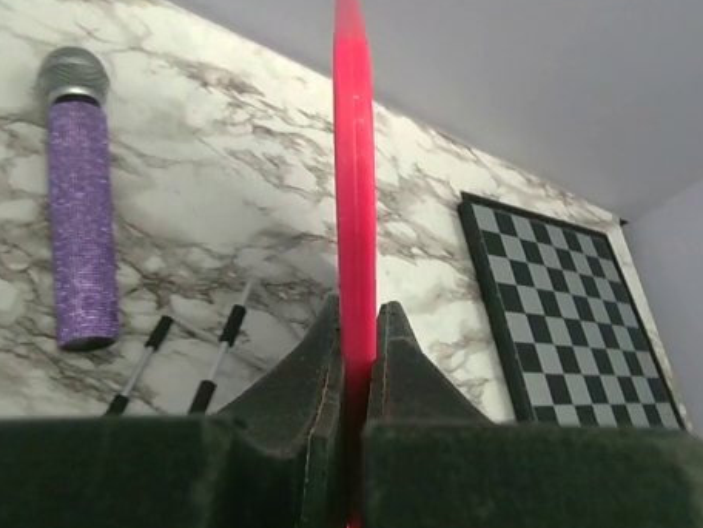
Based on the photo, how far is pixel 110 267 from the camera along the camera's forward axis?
42.3cm

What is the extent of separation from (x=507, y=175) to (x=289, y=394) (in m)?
0.819

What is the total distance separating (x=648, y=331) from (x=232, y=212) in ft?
2.177

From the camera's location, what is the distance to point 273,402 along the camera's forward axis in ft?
0.281

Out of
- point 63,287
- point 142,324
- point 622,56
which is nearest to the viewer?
point 63,287

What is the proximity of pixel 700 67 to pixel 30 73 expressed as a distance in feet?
2.482

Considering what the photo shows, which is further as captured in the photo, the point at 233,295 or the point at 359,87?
the point at 233,295

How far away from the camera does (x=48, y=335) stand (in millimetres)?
411

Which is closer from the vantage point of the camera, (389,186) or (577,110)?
(389,186)

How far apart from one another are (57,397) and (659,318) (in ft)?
2.899

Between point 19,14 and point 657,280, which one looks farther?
point 657,280

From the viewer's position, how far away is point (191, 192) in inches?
20.86

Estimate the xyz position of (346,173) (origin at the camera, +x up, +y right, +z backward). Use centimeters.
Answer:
(1.4, -0.1, -9.4)

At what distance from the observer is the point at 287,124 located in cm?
63.9

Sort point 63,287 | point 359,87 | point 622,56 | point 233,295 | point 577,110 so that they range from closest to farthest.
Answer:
point 359,87 → point 63,287 → point 233,295 → point 622,56 → point 577,110

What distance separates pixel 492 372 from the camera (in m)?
0.639

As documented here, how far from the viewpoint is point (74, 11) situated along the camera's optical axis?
21.57 inches

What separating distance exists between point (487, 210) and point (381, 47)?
236 mm

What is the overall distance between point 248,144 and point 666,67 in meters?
0.540

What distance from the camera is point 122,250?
467mm

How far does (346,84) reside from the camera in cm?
9.5

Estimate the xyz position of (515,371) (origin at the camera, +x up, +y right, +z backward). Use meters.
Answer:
(-0.113, 0.174, -0.632)

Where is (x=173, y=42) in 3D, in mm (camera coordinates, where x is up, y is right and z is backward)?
(219, -176, -600)
